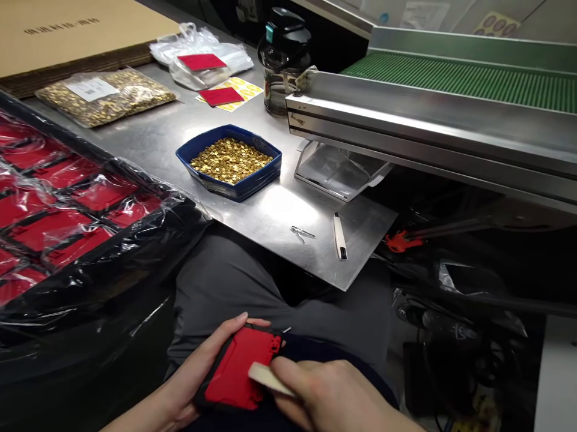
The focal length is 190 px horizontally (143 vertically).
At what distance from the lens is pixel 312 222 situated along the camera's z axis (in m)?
0.425

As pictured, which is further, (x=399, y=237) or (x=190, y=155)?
(x=399, y=237)

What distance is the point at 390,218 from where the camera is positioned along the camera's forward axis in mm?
449

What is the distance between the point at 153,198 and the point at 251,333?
347 mm

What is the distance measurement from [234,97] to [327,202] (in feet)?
1.572

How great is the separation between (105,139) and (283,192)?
0.430 meters

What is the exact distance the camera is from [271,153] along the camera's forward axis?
1.367 ft

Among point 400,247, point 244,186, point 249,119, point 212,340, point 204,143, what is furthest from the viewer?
point 249,119

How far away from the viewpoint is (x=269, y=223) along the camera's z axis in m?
0.415

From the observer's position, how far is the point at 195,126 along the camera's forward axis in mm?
503

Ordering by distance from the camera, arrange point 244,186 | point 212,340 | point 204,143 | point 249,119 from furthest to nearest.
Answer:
1. point 249,119
2. point 204,143
3. point 244,186
4. point 212,340

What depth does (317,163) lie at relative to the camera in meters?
0.475

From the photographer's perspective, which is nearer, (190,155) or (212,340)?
(212,340)

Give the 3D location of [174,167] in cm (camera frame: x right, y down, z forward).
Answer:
(-25.2, -14.5, 44.7)

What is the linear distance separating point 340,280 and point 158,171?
19.83 inches

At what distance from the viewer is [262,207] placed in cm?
43.5

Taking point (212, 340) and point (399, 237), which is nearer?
point (212, 340)

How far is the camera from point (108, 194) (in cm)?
37.5

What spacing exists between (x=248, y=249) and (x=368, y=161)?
0.417 meters

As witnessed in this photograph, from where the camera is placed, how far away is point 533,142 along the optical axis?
0.654 feet

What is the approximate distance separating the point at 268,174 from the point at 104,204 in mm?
303

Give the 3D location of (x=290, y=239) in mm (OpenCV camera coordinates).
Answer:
(5, 66, 401)

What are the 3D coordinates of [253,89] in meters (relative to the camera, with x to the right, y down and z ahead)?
(-0.102, -0.505, 0.571)
